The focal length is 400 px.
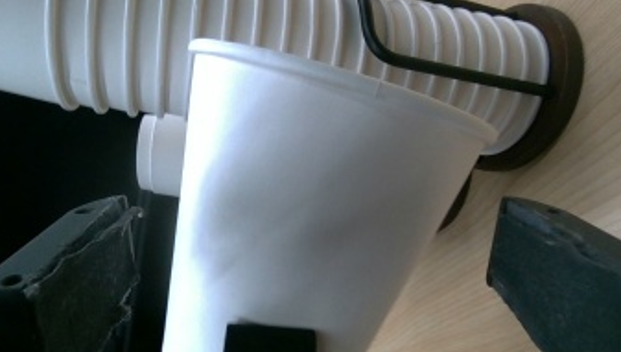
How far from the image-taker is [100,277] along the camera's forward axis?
2.81 inches

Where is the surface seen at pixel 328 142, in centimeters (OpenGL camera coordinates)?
(0.4, 0.7, -8.8)

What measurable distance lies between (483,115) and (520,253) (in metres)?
0.174

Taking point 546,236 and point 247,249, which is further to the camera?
point 247,249

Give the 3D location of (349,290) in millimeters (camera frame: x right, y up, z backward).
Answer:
(10, -29, -103)

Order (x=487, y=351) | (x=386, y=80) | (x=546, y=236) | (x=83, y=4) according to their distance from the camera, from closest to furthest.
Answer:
(x=546, y=236) < (x=83, y=4) < (x=386, y=80) < (x=487, y=351)

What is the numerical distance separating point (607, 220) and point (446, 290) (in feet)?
0.477

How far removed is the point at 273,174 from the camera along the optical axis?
92 mm

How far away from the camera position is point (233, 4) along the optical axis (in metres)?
0.189

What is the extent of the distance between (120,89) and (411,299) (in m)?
0.313

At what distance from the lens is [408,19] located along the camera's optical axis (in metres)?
0.223

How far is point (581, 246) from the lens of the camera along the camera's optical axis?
0.070 m

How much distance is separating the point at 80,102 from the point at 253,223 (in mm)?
157

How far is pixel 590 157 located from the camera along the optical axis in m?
0.224

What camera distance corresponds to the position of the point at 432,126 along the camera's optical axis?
91 millimetres

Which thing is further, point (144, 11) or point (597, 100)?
point (597, 100)

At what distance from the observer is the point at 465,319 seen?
0.307m

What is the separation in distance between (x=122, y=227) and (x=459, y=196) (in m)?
0.286

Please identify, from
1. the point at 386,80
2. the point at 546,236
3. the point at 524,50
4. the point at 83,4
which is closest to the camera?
the point at 546,236

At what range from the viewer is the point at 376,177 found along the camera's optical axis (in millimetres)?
92

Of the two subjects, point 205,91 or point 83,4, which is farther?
point 83,4

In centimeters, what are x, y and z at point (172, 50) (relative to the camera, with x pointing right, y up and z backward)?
(-6.5, 5.9, -18.5)

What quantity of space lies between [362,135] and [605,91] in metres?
0.197
